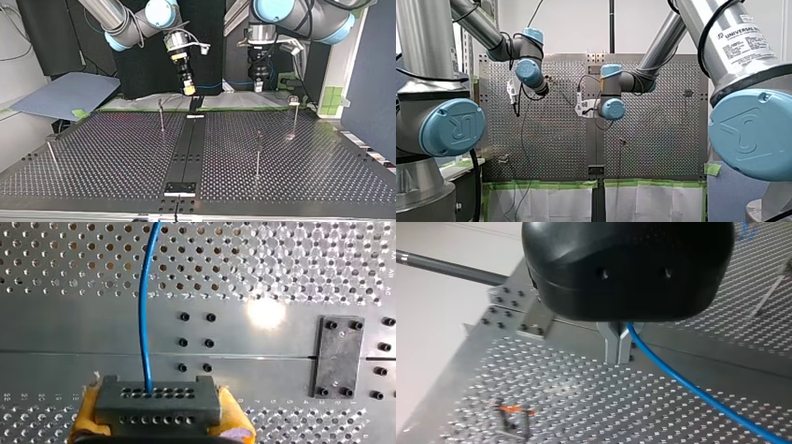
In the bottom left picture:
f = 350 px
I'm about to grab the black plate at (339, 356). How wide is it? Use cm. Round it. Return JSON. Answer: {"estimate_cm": 5}
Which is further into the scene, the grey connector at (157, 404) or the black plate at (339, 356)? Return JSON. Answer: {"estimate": "black plate"}
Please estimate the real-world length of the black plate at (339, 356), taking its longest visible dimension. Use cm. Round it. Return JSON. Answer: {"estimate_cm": 10}
